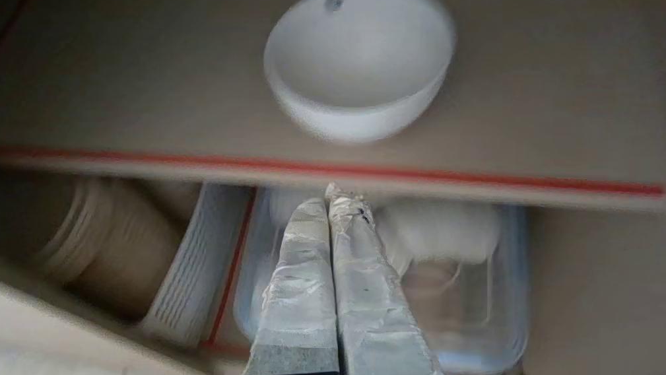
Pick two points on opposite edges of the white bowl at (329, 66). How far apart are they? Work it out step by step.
Actual size ~ 12.1 cm
Opposite edges: (264, 66), (447, 66)
Size in the image = 447 - 264 = 183 px
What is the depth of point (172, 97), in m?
0.368
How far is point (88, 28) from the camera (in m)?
0.421
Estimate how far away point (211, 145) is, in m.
0.338
